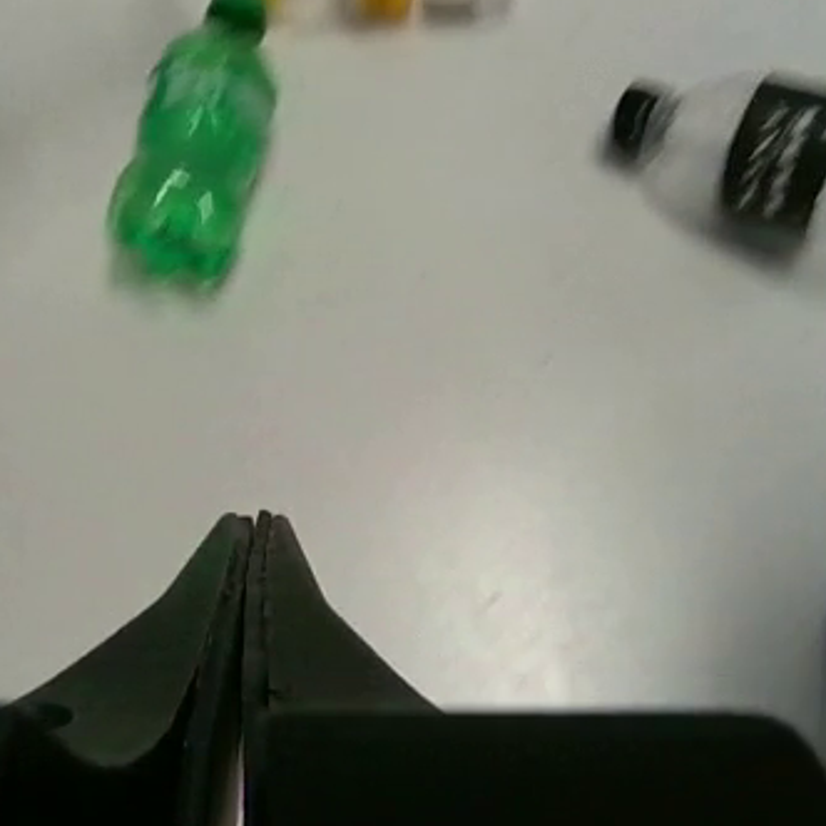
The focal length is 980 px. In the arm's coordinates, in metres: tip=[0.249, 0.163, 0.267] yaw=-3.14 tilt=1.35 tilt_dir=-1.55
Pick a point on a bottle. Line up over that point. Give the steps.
Bottle: pixel (177, 212)
Spot straight below the gripper: (320, 765)
Error right in the picture ≈ -0.061 m
Error up in the picture ≈ 0.229 m
Picture right, in the arm's axes = (cos(yaw), sin(yaw)) = (cos(-3.14), sin(-3.14)) = (-1.000, -0.002)
Picture up, in the arm's axes = (-sin(yaw), cos(yaw)) = (0.002, -1.000)
Move = error right · picture right + error up · picture up = -0.061 · (-1.000, -0.002) + 0.229 · (0.002, -1.000) = (0.061, -0.229) m
New position = tip + move = (0.249, 0.163) + (0.061, -0.229) = (0.310, -0.066) m
Distance to move = √(0.061² + (-0.229)²) = 0.237 m
Lined up to begin with (within 0.02 m)? 0.237 ≥ 0.02, so no
